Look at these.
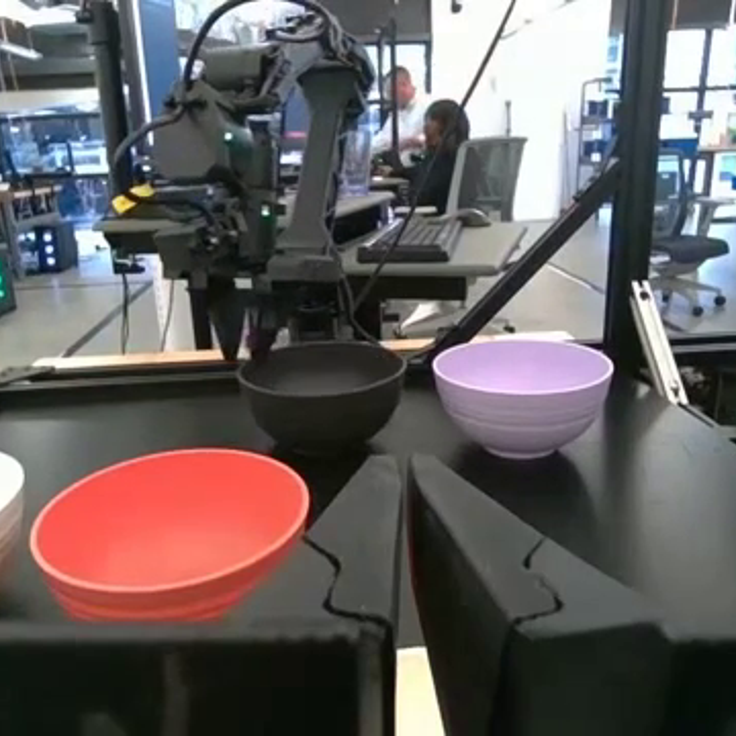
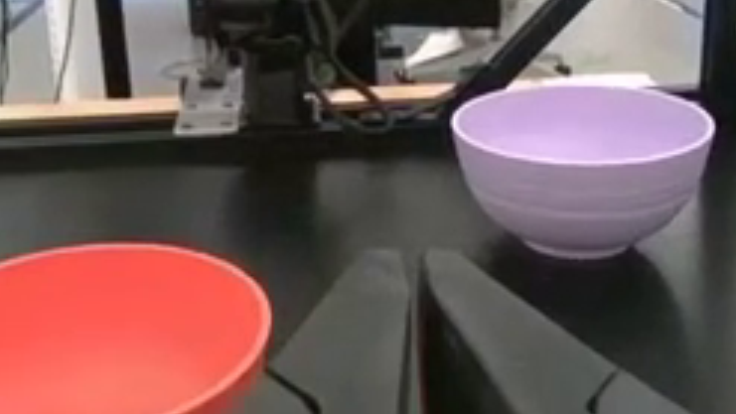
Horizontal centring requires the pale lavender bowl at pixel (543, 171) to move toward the left.
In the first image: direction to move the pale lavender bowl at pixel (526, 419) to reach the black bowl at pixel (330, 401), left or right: left
